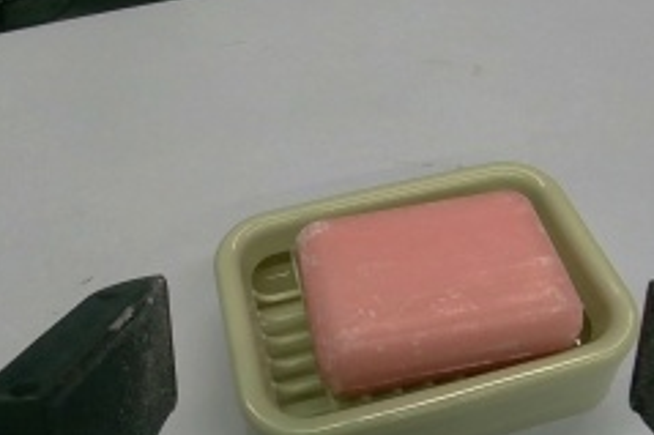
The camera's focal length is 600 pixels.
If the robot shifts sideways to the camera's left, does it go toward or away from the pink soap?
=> away from
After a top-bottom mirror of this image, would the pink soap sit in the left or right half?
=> right
